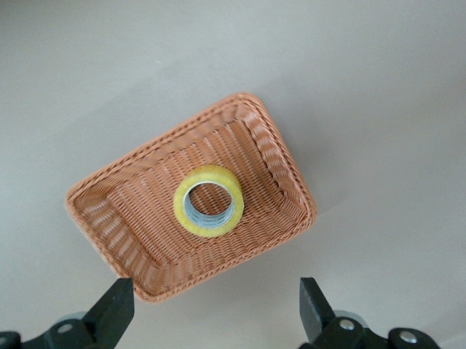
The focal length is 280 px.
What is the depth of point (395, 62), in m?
0.45
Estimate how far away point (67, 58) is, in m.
0.44
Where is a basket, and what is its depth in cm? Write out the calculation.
Position in the image: (298, 182)
Opposite edges: (103, 256), (288, 151)
Apparent size = √((288 - 103)² + (256 - 151)²) = 213 px
True size ≈ 33.8 cm
Depth = focal length × true size / apparent size = 280 × 33.8 / 213 = 44.4 cm
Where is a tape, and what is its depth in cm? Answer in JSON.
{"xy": [209, 201], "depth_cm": 49.9}
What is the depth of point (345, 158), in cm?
48.4
